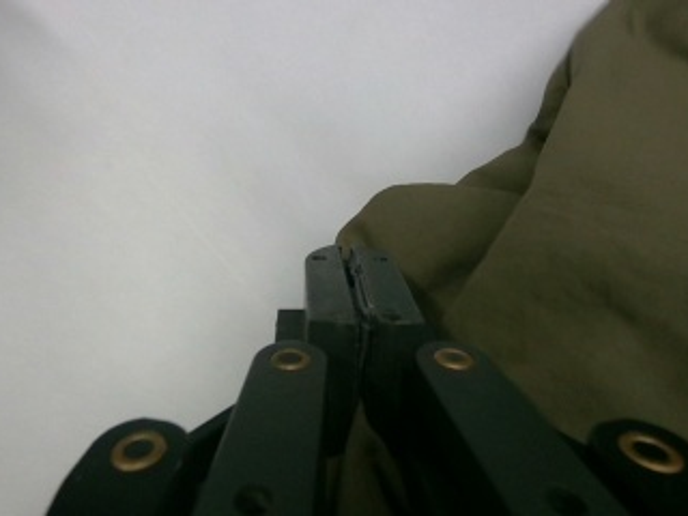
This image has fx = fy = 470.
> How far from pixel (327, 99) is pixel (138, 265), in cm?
~9.6 centimeters
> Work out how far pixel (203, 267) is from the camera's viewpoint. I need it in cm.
Estimated at 15.7 centimeters.
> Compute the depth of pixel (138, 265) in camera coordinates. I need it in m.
The depth is 0.157 meters.
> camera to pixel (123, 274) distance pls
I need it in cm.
It's about 15.6 centimeters away.
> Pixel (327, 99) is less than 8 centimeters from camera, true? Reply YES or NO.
NO
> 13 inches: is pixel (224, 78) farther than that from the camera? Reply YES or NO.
NO
